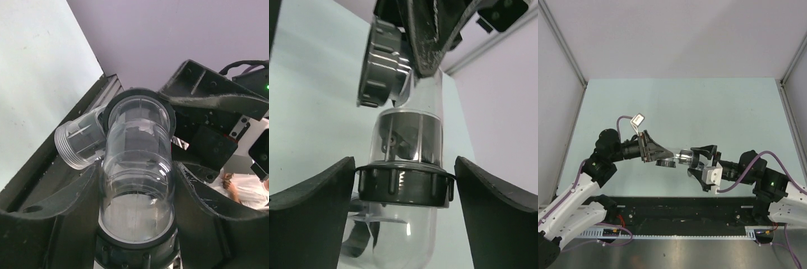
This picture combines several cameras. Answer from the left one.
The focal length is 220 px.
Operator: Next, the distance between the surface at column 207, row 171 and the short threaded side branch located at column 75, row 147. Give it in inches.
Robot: 5.5 inches.
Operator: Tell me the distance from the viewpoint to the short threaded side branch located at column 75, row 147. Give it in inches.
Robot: 8.5 inches.
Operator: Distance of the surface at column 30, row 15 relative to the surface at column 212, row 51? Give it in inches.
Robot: 20.7 inches.
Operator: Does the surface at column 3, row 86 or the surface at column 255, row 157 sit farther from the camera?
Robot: The surface at column 3, row 86.
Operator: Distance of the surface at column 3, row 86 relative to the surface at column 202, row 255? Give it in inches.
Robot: 16.5 inches.
